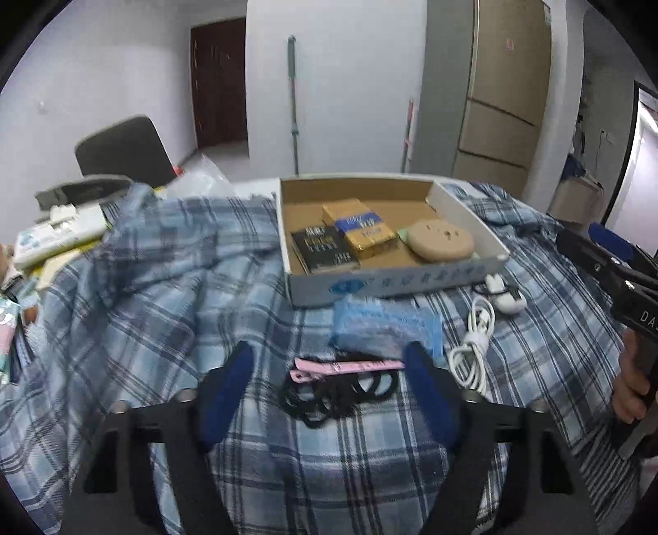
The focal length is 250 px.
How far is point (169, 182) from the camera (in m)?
0.758
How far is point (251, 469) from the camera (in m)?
0.117
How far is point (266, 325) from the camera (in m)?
0.186
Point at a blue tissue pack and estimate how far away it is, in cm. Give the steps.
Position in the image: (371, 326)
Opposite edges: (386, 358), (396, 302)
Span in pixels = sqrt((396 - 386)^2 + (358 - 302)^2) = 57 px
Physical span: about 4.3 cm
Depth = focal length * physical span / span in pixels = 250 * 4.3 / 57 = 18.9 cm
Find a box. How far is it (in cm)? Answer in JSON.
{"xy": [403, 199], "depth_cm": 36.8}
